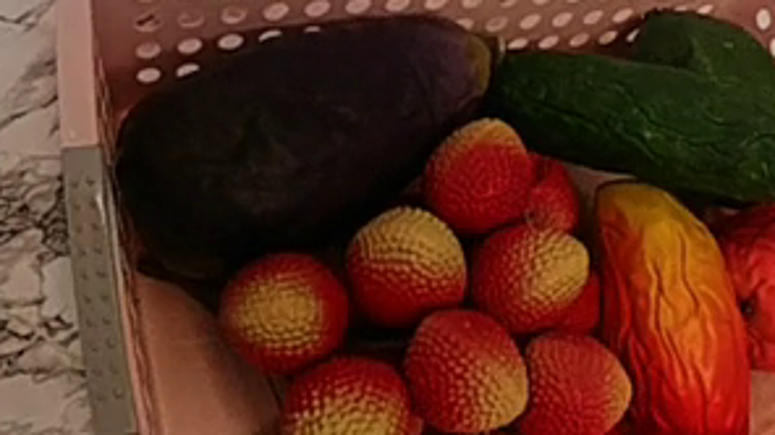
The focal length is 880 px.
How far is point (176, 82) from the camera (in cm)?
26.9
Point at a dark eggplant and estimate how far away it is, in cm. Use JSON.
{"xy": [276, 148], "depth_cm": 25.7}
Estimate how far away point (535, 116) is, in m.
0.324
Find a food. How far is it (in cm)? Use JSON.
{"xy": [674, 326], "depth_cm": 28.3}
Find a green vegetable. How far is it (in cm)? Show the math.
Pixel: (650, 121)
Opposite edges: (667, 186), (698, 75)
Size in the image = sqrt((698 - 667)^2 + (186 - 75)^2) = 115 px
True size ≈ 4.1 cm
Distance from the camera = focal length * true size / size in the image = 880 * 4.1 / 115 = 31.4 cm
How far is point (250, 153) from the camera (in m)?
0.254
